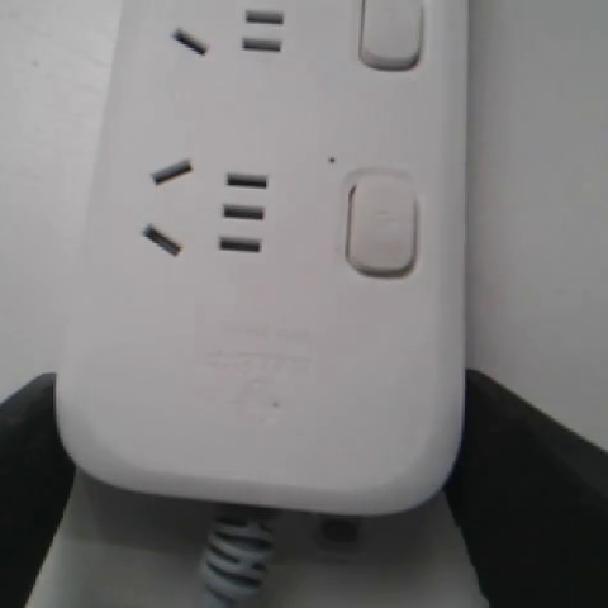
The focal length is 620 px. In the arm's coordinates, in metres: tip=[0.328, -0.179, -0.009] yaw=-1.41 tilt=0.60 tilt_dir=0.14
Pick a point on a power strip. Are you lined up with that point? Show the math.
Power strip: pixel (265, 348)
Going straight down, the gripper lands at: (262, 442)
Offset right in the image ≈ 0.000 m
Offset up in the image ≈ 0.015 m
Image right, in the arm's axes = (cos(yaw), sin(yaw)) = (cos(-1.41), sin(-1.41)) = (0.160, -0.987)
Image up, in the arm's axes = (-sin(yaw), cos(yaw)) = (0.987, 0.160)
Move = offset right × image right + offset up × image up = 0.000 × (0.160, -0.987) + 0.015 × (0.987, 0.160) = (0.015, 0.002) m
Goal = tip + move = (0.328, -0.179) + (0.015, 0.002) = (0.343, -0.177) m
Distance to move = √(0.015² + 0.002²) = 0.015 m
Lined up (within 0.02 m)? 0.015 < 0.02, so yes
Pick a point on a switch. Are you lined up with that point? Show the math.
Switch: pixel (392, 22)
Going straight down, the gripper lands at: (262, 442)
Offset right in the image ≈ 0.027 m
Offset up in the image ≈ 0.083 m
Image right, in the arm's axes = (cos(yaw), sin(yaw)) = (cos(-1.41), sin(-1.41)) = (0.160, -0.987)
Image up, in the arm's axes = (-sin(yaw), cos(yaw)) = (0.987, 0.160)
Move = offset right × image right + offset up × image up = 0.027 × (0.160, -0.987) + 0.083 × (0.987, 0.160) = (0.086, -0.013) m
Goal = tip + move = (0.328, -0.179) + (0.086, -0.013) = (0.414, -0.192) m
Distance to move = √(0.086² + (-0.013)²) = 0.087 m
Lined up (within 0.02 m)? 0.087 ≥ 0.02, so no
